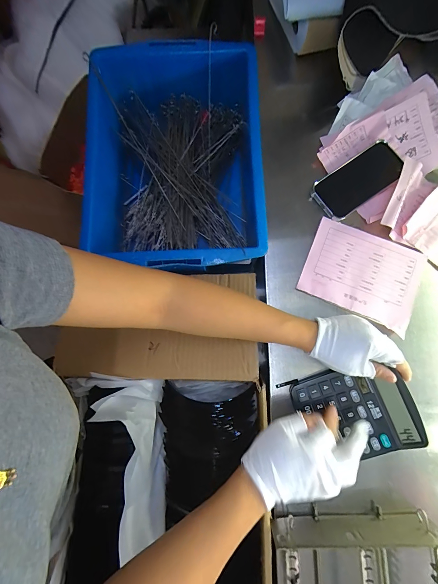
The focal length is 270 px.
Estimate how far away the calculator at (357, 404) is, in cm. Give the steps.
Edge pixels: (295, 410), (418, 410)
Real size ≈ 16.8 cm
Size in the image = 418 - 295 = 123 px
Distance from the camera = focal length * real size / size in the image = 270 * 16.8 / 123 = 36.9 cm
